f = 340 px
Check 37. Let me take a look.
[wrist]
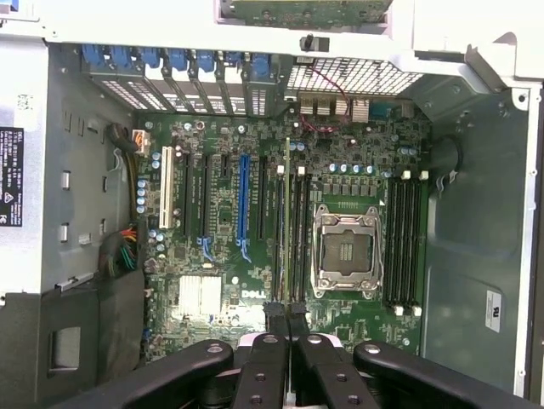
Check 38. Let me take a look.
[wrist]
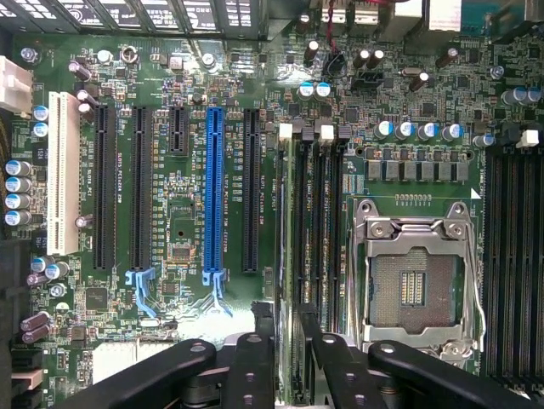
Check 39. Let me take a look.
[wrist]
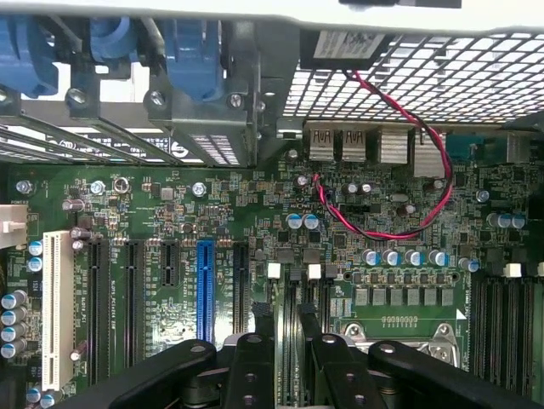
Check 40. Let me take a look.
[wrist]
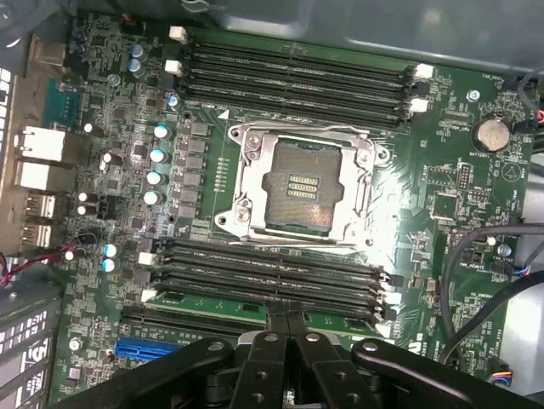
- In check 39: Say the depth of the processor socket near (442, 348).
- about 19.9 centimetres
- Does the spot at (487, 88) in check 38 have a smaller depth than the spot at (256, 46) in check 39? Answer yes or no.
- no
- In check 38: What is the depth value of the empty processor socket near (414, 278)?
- about 19.5 centimetres
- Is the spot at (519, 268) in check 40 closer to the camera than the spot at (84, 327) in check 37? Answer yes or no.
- yes
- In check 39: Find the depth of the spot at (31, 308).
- about 19.2 centimetres
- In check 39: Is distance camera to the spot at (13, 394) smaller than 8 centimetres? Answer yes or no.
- no
